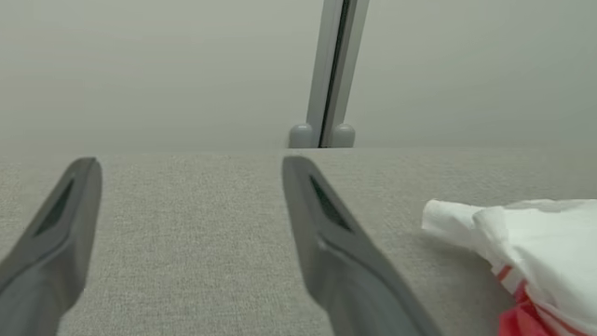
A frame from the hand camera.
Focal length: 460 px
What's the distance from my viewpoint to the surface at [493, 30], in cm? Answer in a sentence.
The camera is separated from the surface at [493, 30] by 78.2 cm.
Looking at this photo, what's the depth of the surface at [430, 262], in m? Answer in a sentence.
From where the picture was taken, the surface at [430, 262] is about 0.323 m away.
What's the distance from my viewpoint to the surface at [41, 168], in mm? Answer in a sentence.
In camera coordinates, the surface at [41, 168] has a depth of 371 mm.
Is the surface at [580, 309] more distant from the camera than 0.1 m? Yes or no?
Yes.
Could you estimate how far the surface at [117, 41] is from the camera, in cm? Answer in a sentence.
The z-distance from the camera to the surface at [117, 41] is 64.3 cm.
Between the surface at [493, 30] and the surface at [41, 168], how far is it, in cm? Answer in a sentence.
The distance separating the surface at [41, 168] and the surface at [493, 30] is roughly 71.0 cm.
